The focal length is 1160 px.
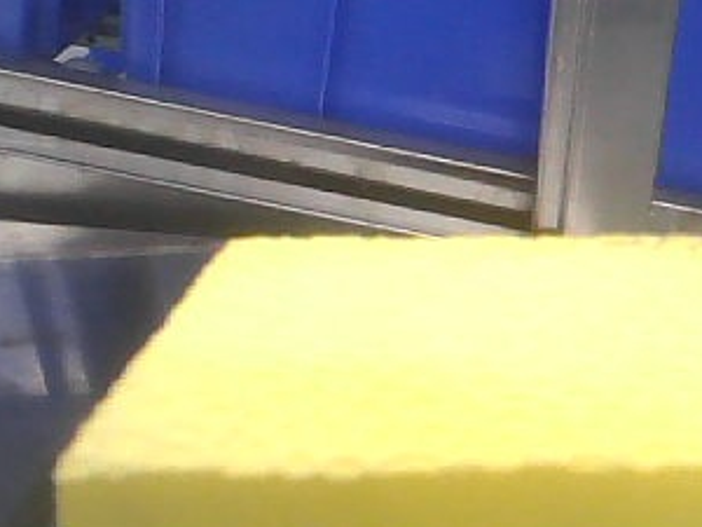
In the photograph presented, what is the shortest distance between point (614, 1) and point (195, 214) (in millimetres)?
255

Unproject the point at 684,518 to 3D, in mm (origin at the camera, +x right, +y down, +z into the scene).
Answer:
(22, 17, 75)

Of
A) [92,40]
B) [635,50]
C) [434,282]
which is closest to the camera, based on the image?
[434,282]

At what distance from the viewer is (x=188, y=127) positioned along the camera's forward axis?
25.91 inches

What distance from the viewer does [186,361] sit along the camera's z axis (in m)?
0.092

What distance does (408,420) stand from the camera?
81 millimetres

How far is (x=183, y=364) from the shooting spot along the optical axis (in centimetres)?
9.1

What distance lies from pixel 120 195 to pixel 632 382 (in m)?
0.587

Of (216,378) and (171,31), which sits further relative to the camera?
(171,31)

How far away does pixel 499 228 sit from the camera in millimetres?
632

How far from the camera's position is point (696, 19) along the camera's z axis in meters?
0.600

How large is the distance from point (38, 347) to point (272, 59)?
0.219 metres

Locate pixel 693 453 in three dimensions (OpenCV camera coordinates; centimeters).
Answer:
(2.2, 1.2, 7.5)

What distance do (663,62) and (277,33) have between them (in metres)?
0.222

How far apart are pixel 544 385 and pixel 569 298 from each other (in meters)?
0.017

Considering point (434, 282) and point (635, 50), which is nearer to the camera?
point (434, 282)

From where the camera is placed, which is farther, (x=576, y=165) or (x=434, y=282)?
(x=576, y=165)

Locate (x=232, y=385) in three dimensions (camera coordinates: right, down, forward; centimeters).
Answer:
(-0.9, 0.9, 8.7)

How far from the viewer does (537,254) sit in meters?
0.110

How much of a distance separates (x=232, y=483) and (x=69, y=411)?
436 mm

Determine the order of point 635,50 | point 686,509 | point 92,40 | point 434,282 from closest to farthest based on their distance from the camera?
point 686,509 → point 434,282 → point 635,50 → point 92,40

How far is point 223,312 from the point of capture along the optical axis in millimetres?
100

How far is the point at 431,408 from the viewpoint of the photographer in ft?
0.269
